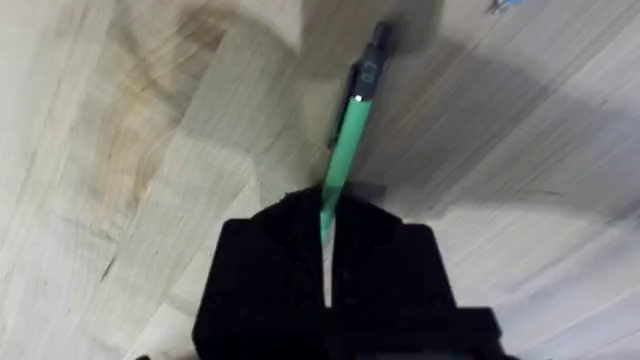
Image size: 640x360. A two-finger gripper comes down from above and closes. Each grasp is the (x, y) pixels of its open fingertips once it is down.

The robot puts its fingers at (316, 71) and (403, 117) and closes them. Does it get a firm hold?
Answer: Yes

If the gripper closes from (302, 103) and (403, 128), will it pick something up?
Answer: Yes

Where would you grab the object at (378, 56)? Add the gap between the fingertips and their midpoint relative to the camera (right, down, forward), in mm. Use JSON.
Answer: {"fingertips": [[301, 101], [408, 120]], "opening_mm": 52, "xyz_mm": [15, -30, 173]}

